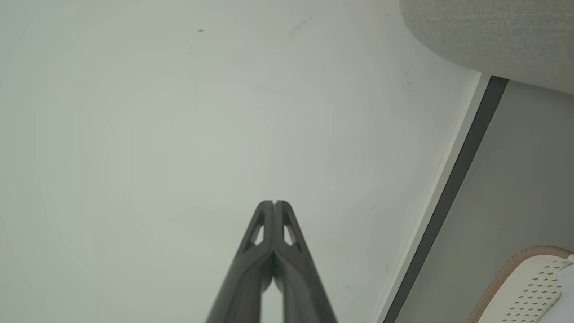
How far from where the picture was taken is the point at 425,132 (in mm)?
591

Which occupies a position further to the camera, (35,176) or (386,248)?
(386,248)

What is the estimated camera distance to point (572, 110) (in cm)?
43.8

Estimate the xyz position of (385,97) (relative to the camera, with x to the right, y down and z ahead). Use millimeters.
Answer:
(190, -124, 553)

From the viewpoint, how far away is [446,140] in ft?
1.978

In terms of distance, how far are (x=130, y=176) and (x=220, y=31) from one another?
1.133 ft

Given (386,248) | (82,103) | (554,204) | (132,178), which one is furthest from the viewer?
(386,248)

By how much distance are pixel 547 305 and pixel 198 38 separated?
69.5 cm

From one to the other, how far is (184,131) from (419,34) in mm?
424

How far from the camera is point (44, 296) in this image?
666 mm

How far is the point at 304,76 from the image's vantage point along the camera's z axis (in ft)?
1.716

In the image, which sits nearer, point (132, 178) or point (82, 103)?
point (82, 103)

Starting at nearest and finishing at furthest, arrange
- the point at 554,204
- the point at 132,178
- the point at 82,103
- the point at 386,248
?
1. the point at 554,204
2. the point at 82,103
3. the point at 132,178
4. the point at 386,248

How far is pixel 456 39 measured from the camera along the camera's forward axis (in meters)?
0.284

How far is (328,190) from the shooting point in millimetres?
624

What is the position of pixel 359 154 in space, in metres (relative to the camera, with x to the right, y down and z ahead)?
(0.153, -0.014, 0.596)

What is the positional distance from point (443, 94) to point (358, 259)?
17.25 inches

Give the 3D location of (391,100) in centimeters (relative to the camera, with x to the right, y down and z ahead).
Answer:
(20.2, -11.9, 55.7)

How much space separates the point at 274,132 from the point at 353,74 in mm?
182

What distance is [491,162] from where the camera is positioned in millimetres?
578

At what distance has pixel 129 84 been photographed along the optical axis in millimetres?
499

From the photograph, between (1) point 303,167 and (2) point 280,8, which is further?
(1) point 303,167

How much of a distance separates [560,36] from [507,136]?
1.502 ft
